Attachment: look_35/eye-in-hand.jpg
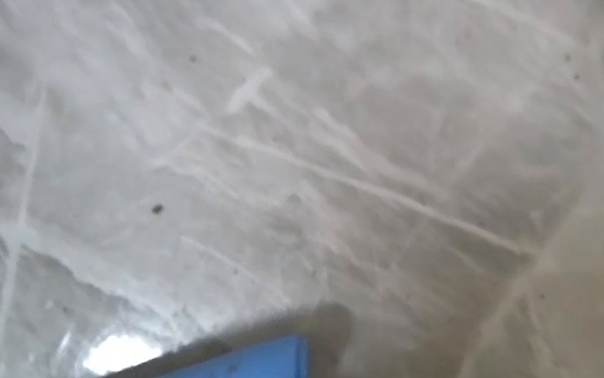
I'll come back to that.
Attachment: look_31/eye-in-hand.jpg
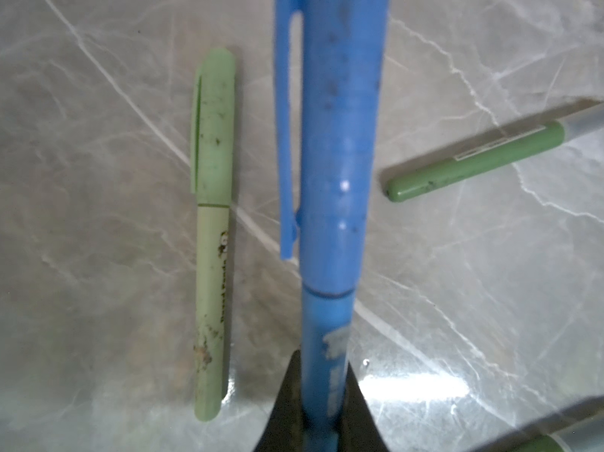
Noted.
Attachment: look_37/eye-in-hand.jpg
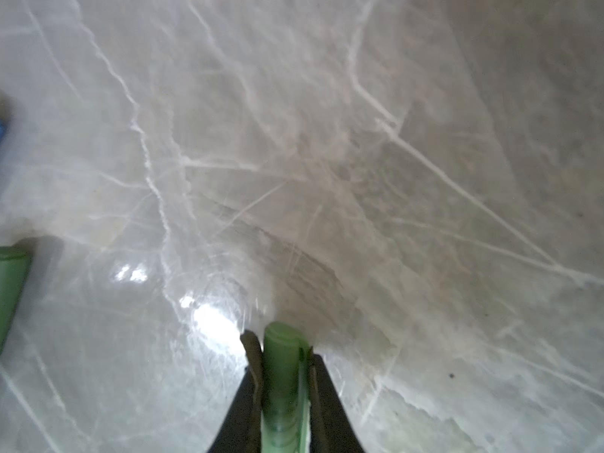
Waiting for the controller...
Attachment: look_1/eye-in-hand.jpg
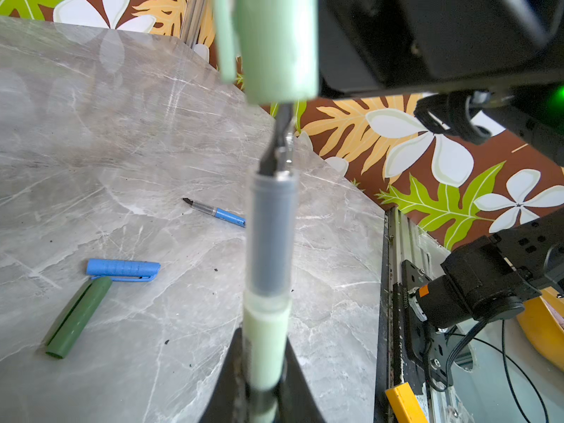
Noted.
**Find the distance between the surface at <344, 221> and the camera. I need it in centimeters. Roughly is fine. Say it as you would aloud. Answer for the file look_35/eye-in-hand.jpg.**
Nine centimetres.

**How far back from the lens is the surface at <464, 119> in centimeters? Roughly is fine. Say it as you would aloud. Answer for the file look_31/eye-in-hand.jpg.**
Eleven centimetres.

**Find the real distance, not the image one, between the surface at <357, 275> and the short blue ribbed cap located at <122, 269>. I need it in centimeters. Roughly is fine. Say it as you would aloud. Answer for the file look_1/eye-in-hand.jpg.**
Thirty-four centimetres.

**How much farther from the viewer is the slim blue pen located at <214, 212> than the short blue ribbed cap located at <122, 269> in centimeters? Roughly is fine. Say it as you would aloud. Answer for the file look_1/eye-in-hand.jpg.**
Eleven centimetres.

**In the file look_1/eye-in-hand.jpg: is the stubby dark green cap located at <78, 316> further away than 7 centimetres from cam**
Yes.

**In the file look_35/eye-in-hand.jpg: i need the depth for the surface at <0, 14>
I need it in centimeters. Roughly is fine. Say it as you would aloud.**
Ten centimetres.

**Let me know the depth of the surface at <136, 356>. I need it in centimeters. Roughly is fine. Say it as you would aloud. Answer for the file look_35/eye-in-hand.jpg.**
Ten centimetres.

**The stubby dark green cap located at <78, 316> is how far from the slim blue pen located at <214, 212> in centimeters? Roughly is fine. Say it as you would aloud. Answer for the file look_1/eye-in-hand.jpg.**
Seventeen centimetres.

